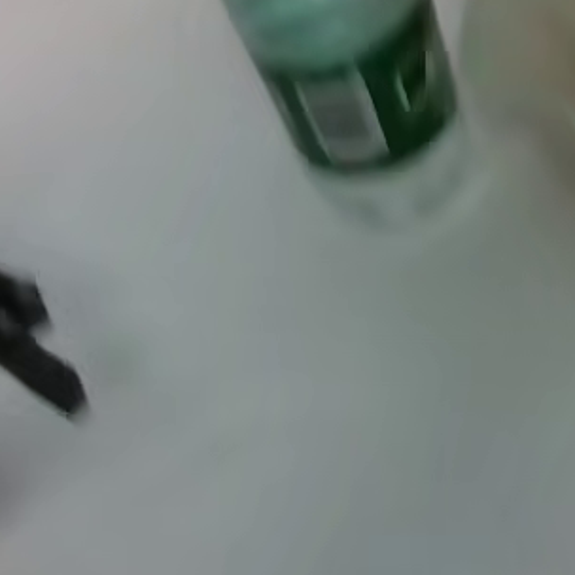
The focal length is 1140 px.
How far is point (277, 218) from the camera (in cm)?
39.3
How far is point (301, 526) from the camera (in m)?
0.337
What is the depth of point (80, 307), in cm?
39.5
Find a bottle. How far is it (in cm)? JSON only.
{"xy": [348, 63], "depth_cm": 32.8}
